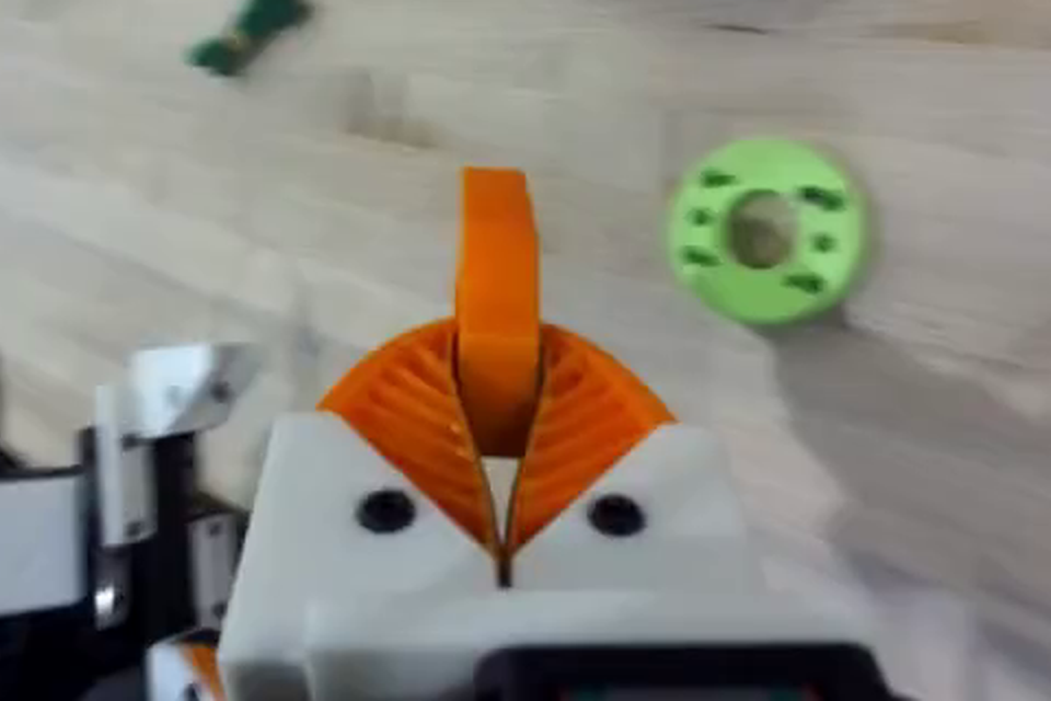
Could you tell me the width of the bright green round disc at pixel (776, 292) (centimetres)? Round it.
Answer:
Roughly 9 centimeters.
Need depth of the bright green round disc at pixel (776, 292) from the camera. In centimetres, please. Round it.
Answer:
The bright green round disc at pixel (776, 292) sits about 37 centimeters away.
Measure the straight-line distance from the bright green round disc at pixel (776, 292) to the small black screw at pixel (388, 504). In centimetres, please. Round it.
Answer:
About 28 centimeters.
